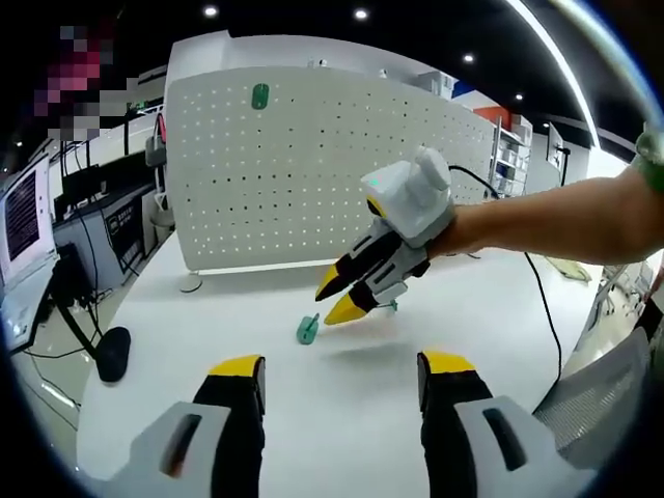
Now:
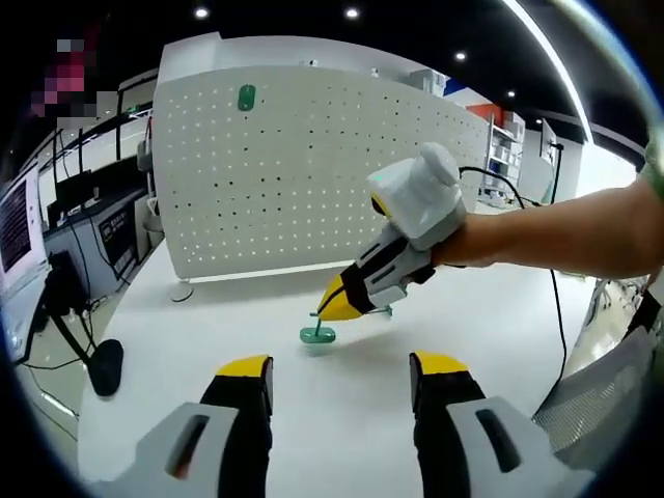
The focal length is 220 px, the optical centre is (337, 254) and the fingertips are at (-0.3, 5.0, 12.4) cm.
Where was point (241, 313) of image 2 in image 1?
[248, 305]
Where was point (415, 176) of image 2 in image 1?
[411, 181]
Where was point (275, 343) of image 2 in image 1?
[280, 336]
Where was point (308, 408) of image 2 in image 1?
[308, 400]
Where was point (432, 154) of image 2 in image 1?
[427, 160]
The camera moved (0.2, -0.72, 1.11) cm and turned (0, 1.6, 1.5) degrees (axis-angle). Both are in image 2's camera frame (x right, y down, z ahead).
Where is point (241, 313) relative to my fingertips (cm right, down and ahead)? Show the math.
In image 1: (248, 305)
Lens distortion: small
With the camera's turn undone = (248, 305) rotated by (0, -1.6, -1.5) degrees = (242, 308)
Disparity in y = 308 - 313 = -5 px, too small to triangulate
Depth by eye ≈ 30.7 cm
Right of the camera ≈ -14.9 cm
Down from the camera ≈ 9.2 cm
From the fingertips = (right, down, depth) - fingertips = (-14.9, 9.2, 30.7) - (-0.3, 5.0, 12.4) = (-14.6, 4.2, 18.3) cm
Would closing now pinch that exact spot? no
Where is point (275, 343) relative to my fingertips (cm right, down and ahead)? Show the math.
In image 1: (280, 336)
Lens distortion: small
With the camera's turn undone = (280, 336) rotated by (0, -1.6, -1.5) degrees = (276, 338)
Disparity in y = 338 - 343 = -5 px, too small to triangulate
Depth by eye ≈ 26.5 cm
Right of the camera ≈ -8.2 cm
Down from the camera ≈ 11.8 cm
From the fingertips = (right, down, depth) - fingertips = (-8.2, 11.8, 26.5) - (-0.3, 5.0, 12.4) = (-7.9, 6.8, 14.1) cm
Would closing now pinch that exact spot? no
